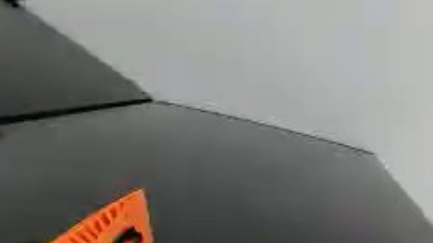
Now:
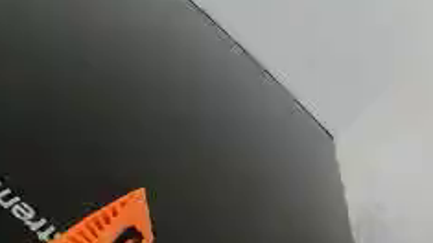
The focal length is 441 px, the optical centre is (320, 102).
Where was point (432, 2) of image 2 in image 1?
[416, 114]
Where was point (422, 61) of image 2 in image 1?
[410, 170]
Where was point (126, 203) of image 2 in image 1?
on the gripper
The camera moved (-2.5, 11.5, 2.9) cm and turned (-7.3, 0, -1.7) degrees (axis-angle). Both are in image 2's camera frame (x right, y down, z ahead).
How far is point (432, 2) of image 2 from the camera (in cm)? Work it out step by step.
In image 1: (416, 114)
Lens distortion: small
With the camera's turn undone = (416, 114) rotated by (7.3, 0, 1.7) degrees = (417, 61)
Shift in y = 61 - 2 = 59 px
Pixels from centre = 61 - 102 = -41 px
Depth = (focal length · move down - pixels from centre · move ahead) / shift = (441 · 11.5 - (-41) · 2.9) / 59 = (5071.5 - (-118.9)) / 59 = 5190.4 / 59 = 88.0 cm
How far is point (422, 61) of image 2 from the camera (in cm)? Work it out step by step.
In image 1: (410, 170)
Lens distortion: small
With the camera's turn undone = (410, 170) rotated by (7.3, 0, 1.7) degrees = (408, 116)
Shift in y = 116 - 61 = 55 px
Pixels from centre = 116 - 102 = 14 px
Depth = (focal length · move down - pixels from centre · move ahead) / shift = (441 · 11.5 - 14 · 2.9) / 55 = (5071.5 - 40.6) / 55 = 5030.9 / 55 = 91.5 cm
